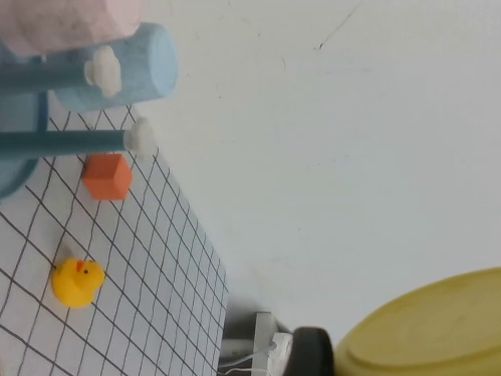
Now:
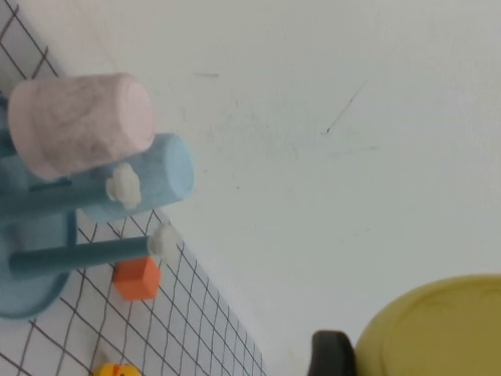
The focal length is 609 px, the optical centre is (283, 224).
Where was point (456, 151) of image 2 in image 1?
[448, 84]
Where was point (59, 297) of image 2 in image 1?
[25, 185]
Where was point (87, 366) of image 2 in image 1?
[50, 258]
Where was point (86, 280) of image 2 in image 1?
[54, 173]
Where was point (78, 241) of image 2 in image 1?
[49, 128]
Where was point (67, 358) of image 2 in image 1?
[30, 248]
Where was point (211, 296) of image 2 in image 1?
[181, 206]
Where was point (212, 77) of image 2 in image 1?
out of view
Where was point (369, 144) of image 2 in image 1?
[362, 66]
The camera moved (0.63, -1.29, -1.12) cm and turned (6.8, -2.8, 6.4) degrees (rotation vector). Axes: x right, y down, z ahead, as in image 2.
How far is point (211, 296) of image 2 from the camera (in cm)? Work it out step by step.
Same point in image 1: (181, 206)
Lens distortion: small
Without the rotation = (181, 206) rotated by (-6.8, 2.8, -6.4) degrees = (214, 288)
Disparity in y = 288 - 296 = -8 px, too small to triangulate
Estimated depth: about 93.5 cm
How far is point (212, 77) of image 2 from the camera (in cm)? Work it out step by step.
Same point in image 1: out of view, so can't triangulate
Estimated depth: about 66.4 cm
